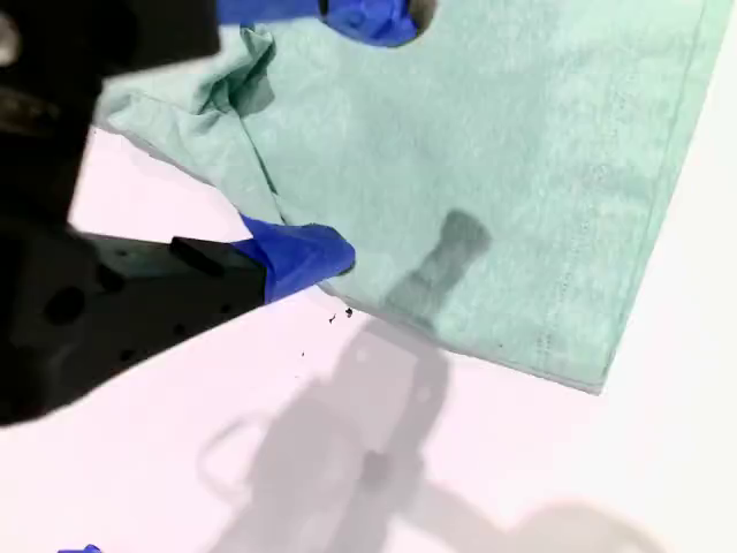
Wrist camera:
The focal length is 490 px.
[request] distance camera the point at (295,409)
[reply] Somewhere near 16.9 cm.
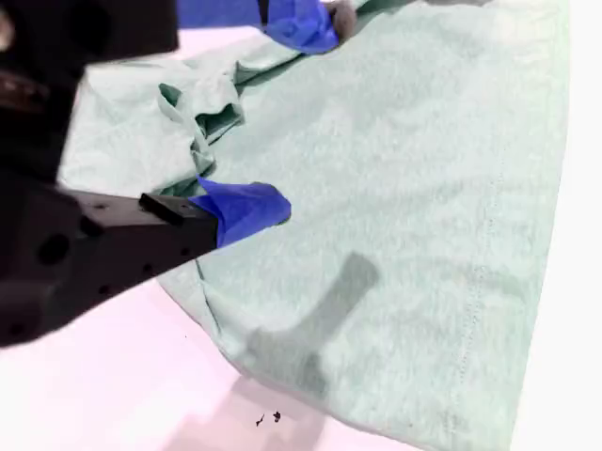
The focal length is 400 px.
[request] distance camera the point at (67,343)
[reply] Somewhere near 19.1 cm.
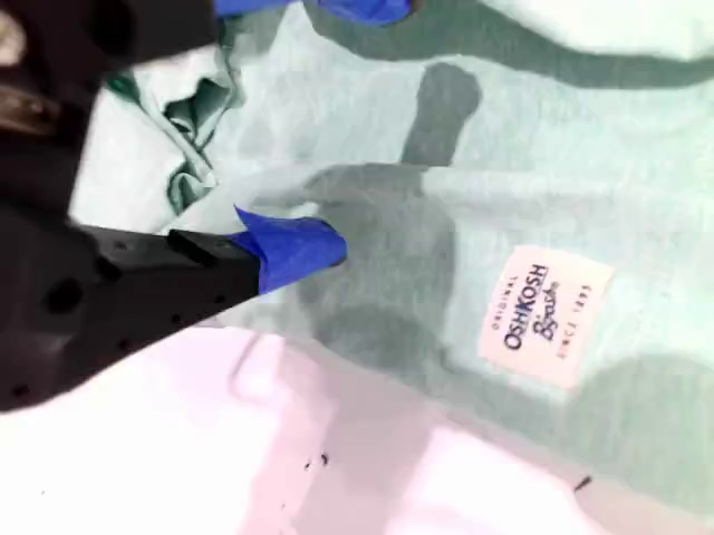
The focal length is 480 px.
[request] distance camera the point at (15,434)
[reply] Somewhere near 25.9 cm.
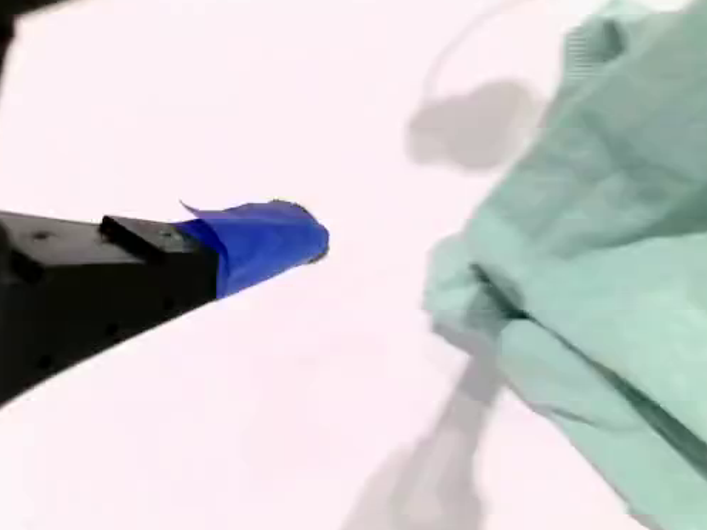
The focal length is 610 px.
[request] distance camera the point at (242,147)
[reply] Somewhere near 24.9 cm.
